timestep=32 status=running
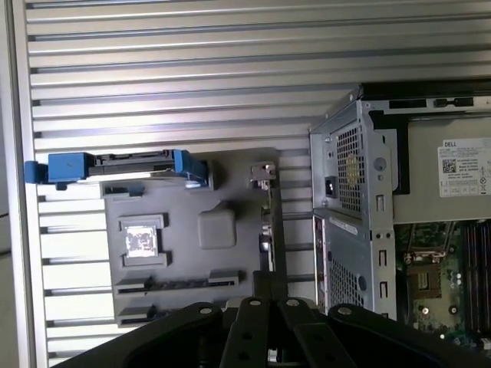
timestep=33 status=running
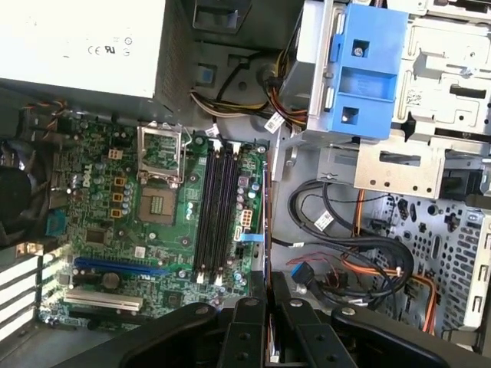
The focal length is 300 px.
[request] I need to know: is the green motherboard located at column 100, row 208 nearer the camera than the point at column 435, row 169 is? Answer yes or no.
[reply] no
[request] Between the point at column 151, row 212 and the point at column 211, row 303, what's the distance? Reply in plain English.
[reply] Best guess: 12.7 cm.
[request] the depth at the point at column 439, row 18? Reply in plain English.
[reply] 20.4 cm from the camera.
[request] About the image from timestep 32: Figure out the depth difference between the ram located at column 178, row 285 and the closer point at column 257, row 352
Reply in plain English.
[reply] 28.3 cm behind.
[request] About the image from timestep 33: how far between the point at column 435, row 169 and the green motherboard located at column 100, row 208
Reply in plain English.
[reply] Roughly 33.4 cm.
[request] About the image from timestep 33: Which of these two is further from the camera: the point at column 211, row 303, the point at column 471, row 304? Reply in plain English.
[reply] The point at column 211, row 303.
